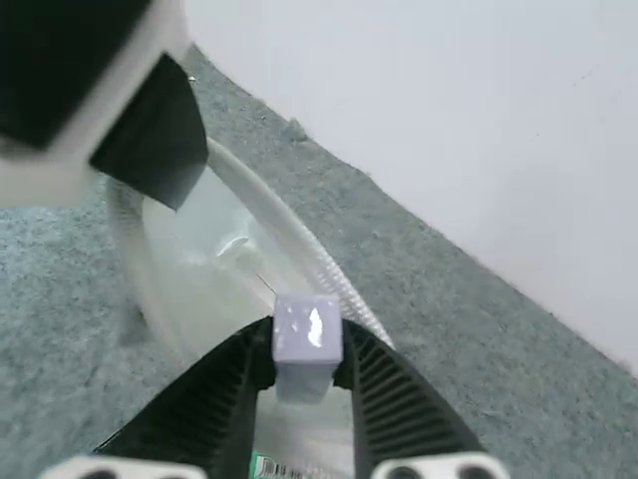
What's the range from the camera to point (281, 134), in mm?
Answer:
479 millimetres
Checking: how far is point (459, 313) from my camera right now, in mm?
Answer:
351 millimetres
Which is closer to the camera if you compare point (550, 191) and point (95, 284)?
Answer:
point (95, 284)
Does the camera see point (321, 367) at a greater distance than point (495, 430)? (Y/N)
Answer:
N
Need depth of point (264, 370) from the camera. (in mm)
Answer:
116 millimetres
Estimate the true distance between point (550, 191) and point (281, 134). (in mm)
Answer:
267 millimetres
Checking: how far is point (459, 313) from point (321, 367), in mm?
Answer:
257 millimetres
what's the real distance point (495, 430) to point (264, 370)
(in mm)
Answer:
231 millimetres
